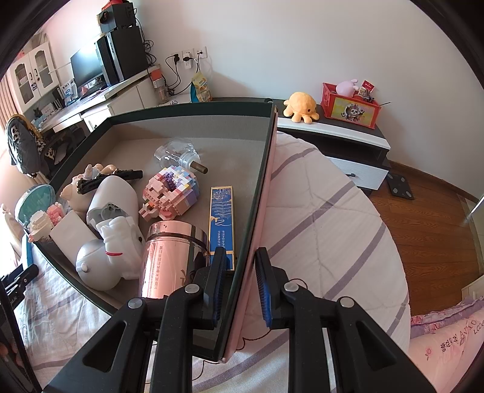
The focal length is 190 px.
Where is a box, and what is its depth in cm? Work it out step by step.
Pixel: (220, 228)
Edges: (208, 228), (233, 227)
Size in pixels = √((233 - 208)² + (228 - 227)²) = 25 px
Physical size ≈ 1.9 cm
Depth = focal length · physical size / size in pixels = 190 · 1.9 / 25 = 14.4 cm
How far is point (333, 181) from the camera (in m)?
0.184
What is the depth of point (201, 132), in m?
0.240
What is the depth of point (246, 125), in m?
0.217
